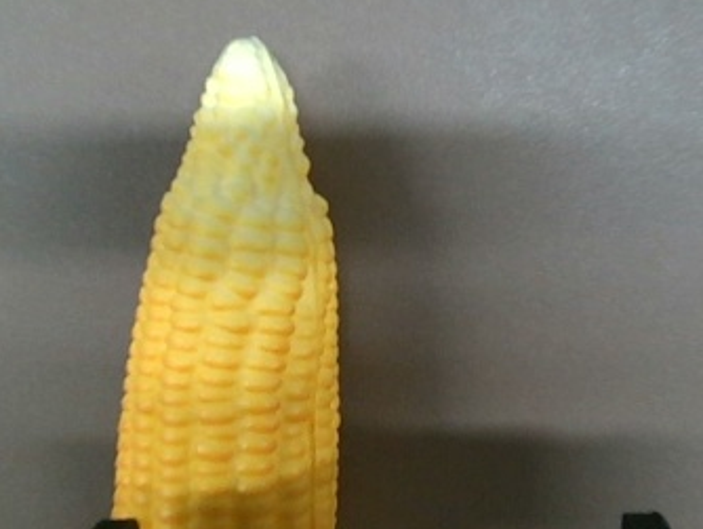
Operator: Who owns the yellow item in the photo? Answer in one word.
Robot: Unknown
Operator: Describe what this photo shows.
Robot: A yellow ear of corn with a paler tip lies on a plain grey surface, with its lower end cut off by the bottom of the photo. Soft shadows fall across the surface, and the dark tips of the gripper show at the bottom edge. The right side of the surface is mostly empty.
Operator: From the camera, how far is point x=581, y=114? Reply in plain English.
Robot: It's 176 millimeters away.
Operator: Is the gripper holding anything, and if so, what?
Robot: No, it doesn't appear to be.
